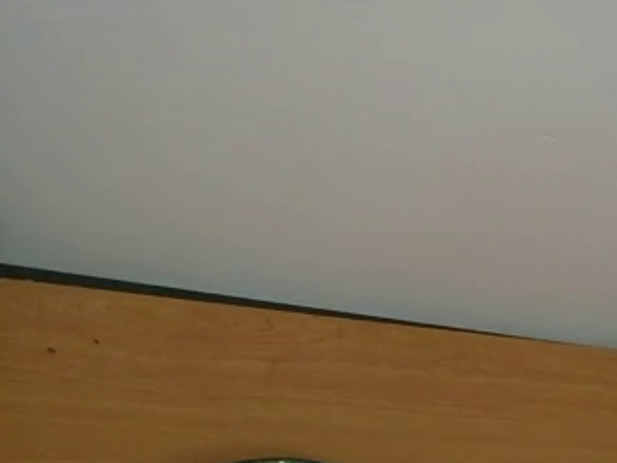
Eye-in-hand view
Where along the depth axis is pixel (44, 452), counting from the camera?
Pixel (44, 452) is at a depth of 20.2 inches.
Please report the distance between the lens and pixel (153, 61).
Pixel (153, 61) appears at a camera distance of 21.7 inches.
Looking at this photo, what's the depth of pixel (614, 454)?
From the lens, pixel (614, 454) is about 22.0 inches away.
